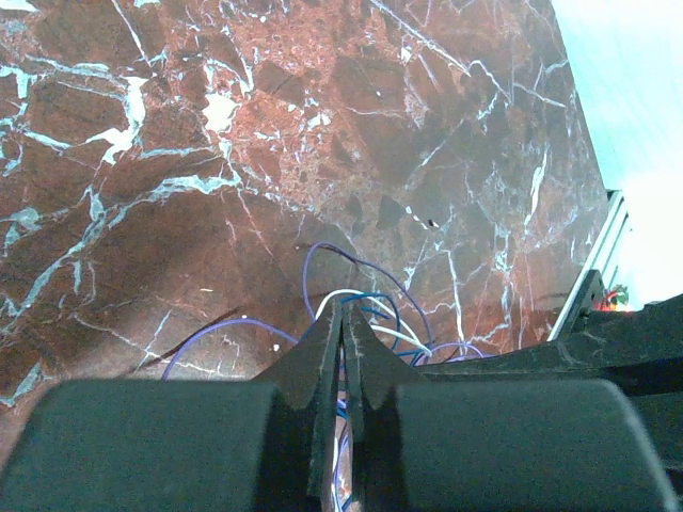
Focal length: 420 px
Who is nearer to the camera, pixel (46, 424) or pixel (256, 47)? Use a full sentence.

Between pixel (46, 424) and pixel (256, 47), the one that comes first in depth is pixel (46, 424).

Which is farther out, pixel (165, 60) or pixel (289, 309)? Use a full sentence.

When pixel (165, 60) and pixel (289, 309) are compared by camera distance, the farther is pixel (289, 309).

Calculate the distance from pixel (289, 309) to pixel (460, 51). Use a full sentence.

distance from pixel (289, 309) to pixel (460, 51) is roughly 11.2 inches

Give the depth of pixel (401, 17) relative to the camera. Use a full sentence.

The estimated depth of pixel (401, 17) from the camera is 12.3 inches.

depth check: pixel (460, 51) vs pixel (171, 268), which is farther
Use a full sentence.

Between pixel (460, 51) and pixel (171, 268), the more distant from the lens is pixel (460, 51).

